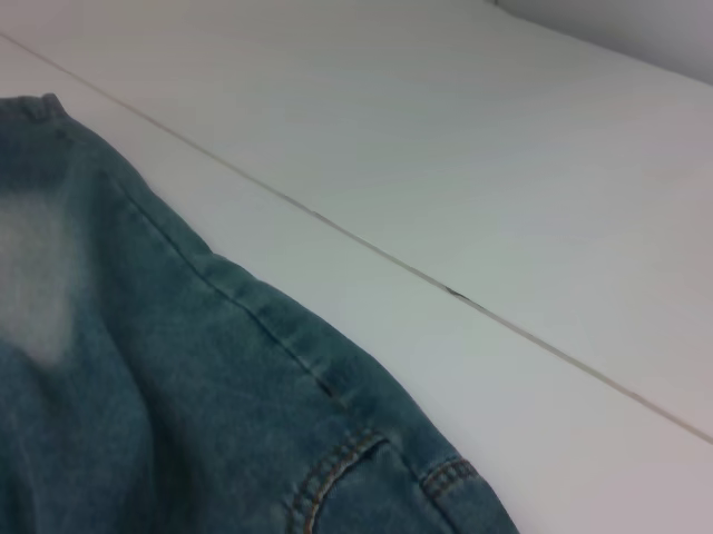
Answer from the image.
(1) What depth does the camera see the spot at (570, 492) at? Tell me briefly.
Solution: I'd say 30.6 cm.
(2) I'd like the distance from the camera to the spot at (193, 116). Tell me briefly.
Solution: Estimated at 55.5 cm.
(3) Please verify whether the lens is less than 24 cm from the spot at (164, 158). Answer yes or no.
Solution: No.
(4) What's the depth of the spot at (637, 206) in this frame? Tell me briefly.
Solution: Roughly 54.0 cm.
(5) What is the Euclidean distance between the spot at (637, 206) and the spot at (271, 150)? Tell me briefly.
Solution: Around 29.3 cm.
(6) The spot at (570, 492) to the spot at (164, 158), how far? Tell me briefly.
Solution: I'd say 35.3 cm.
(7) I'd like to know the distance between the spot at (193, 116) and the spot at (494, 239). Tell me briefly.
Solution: Estimated: 26.7 cm.
